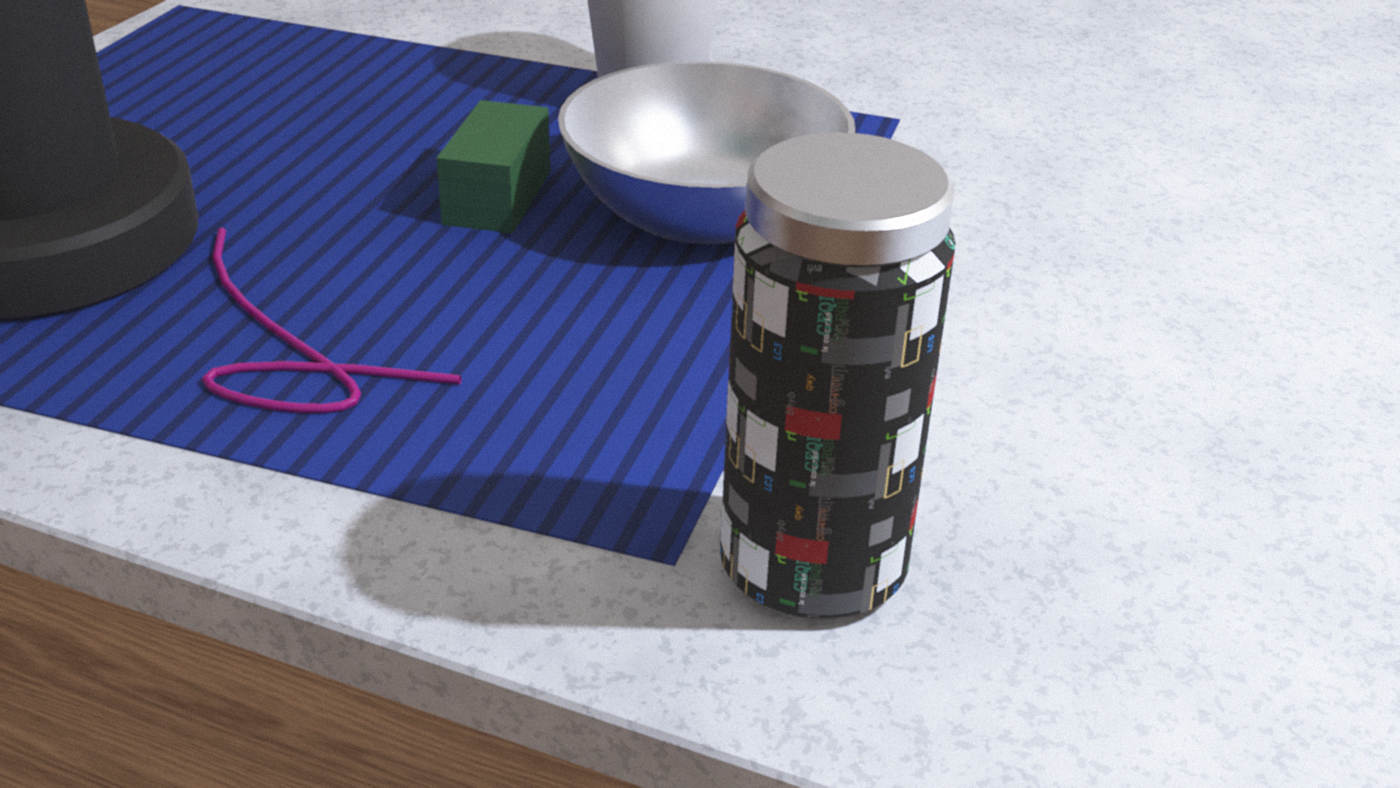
Q1. Give me the direct distance from the spot at pixel (291, 338) to the block at (494, 166). I need it in inches.
A1. 5.2

Q2. What's the depth to the jar at (832, 369) in inches?
A2. 17.4

Q3. If I'm looking through this camera, how far away is the bowl at (688, 139) in inches?
A3. 30.3

Q4. depth check: the spot at pixel (374, 541) vs the block at (494, 166), which is farther
A4. block at (494, 166)

Q5. What depth would a depth sensor at the camera report for the spot at pixel (291, 338) in inches?
A5. 24.8

Q6. How far is the spot at pixel (887, 33) from me, looking through this camera in inches?
A6. 37.2

Q7. Depth reading at the spot at pixel (730, 782) in inches?
A7. 18.2

